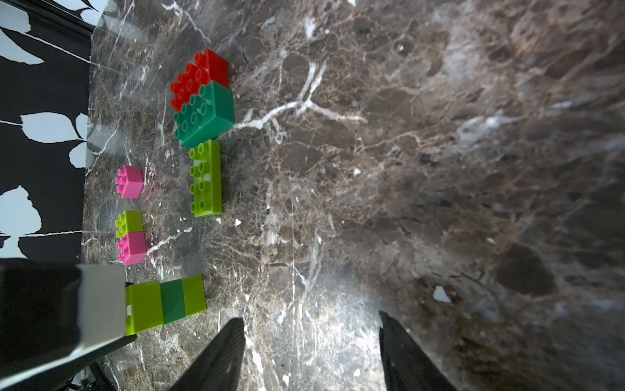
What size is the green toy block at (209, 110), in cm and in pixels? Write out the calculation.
True size ≈ 6.7 cm
Opposite edges: (174, 135), (233, 95)
Apparent size = √((233 − 174)² + (135 − 95)²) = 71 px
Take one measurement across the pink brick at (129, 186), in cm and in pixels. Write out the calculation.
True size ≈ 4.3 cm
Opposite edges: (129, 166), (129, 198)
Apparent size = 198 − 166 = 32 px
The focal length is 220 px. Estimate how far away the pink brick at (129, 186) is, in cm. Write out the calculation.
Depth = focal length × true size / apparent size = 220 × 4.3 / 32 = 29.6 cm
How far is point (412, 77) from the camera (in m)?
0.11
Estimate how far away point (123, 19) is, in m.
0.41
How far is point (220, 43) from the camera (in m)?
0.21
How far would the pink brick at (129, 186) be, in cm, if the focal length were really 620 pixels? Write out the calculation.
Depth = focal length × true size / apparent size = 620 × 4.3 / 32 = 83.3 cm
